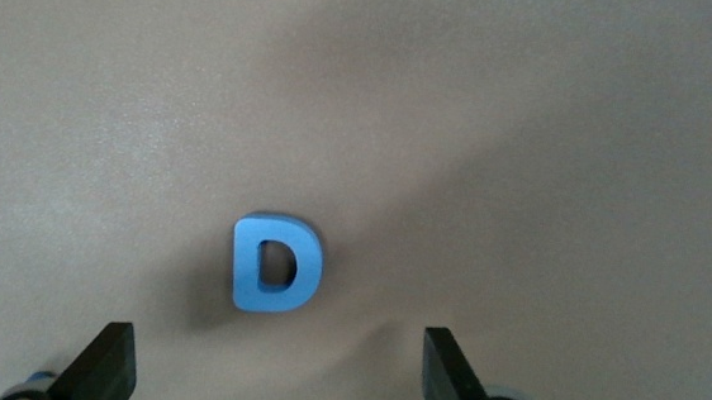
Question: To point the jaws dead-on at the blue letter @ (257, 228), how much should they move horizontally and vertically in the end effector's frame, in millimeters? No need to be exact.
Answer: Left: 7 millimeters / up: 42 millimeters

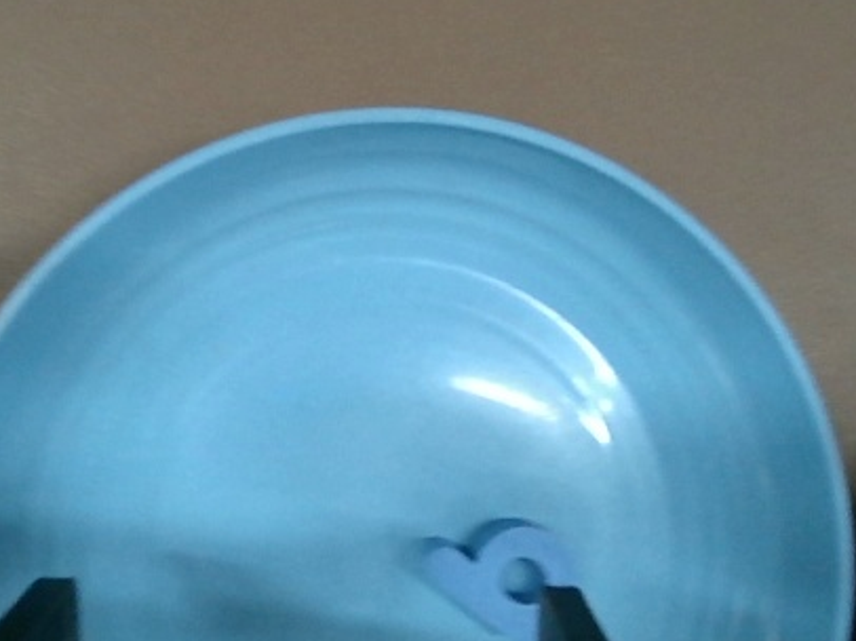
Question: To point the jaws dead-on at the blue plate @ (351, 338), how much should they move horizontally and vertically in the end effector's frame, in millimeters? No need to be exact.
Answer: Right: 8 millimeters / up: 55 millimeters

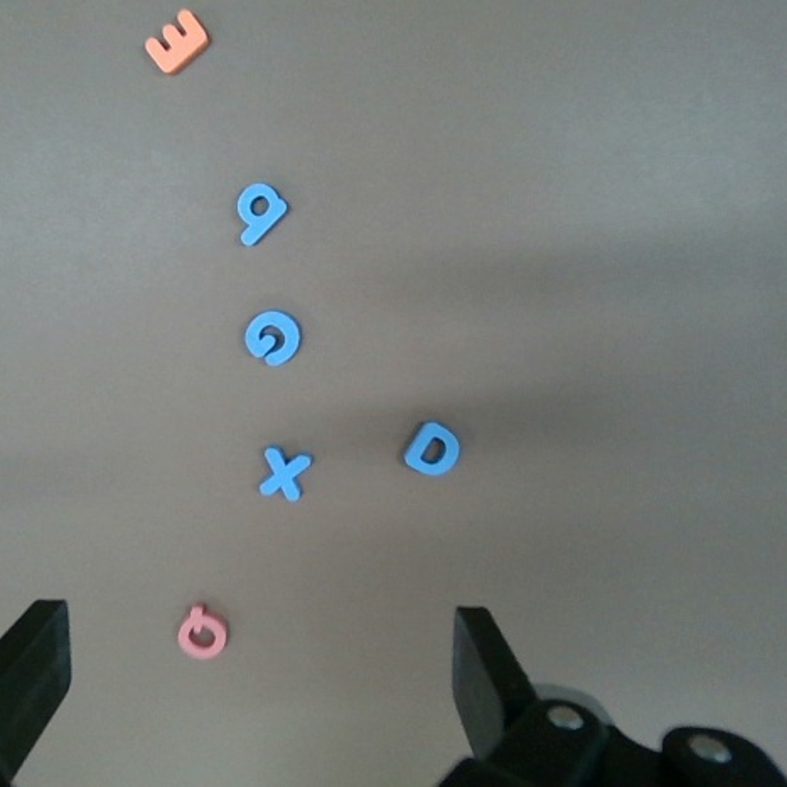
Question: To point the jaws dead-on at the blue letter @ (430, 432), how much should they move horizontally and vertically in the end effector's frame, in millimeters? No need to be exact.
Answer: Right: 89 millimeters / up: 14 millimeters

